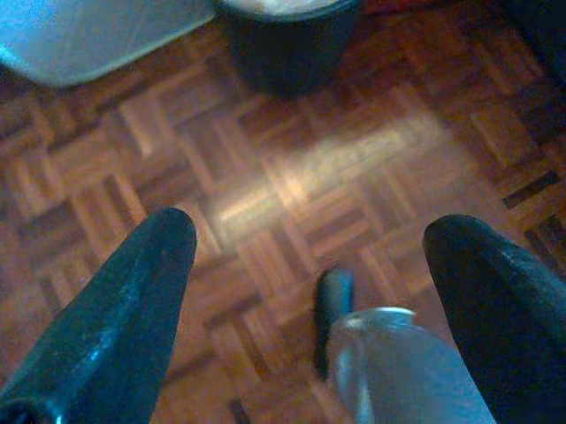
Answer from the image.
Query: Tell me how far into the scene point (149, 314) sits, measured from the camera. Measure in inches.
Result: The camera is 2.7 in from point (149, 314).
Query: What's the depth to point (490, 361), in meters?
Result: Around 0.073 m.
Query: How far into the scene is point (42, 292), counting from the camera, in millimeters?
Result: It's roughly 681 mm from the lens.
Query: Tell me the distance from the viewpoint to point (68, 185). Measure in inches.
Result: 27.6 in from the camera.
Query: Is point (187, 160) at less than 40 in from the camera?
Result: Yes.
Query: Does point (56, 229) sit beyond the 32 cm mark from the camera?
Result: Yes.
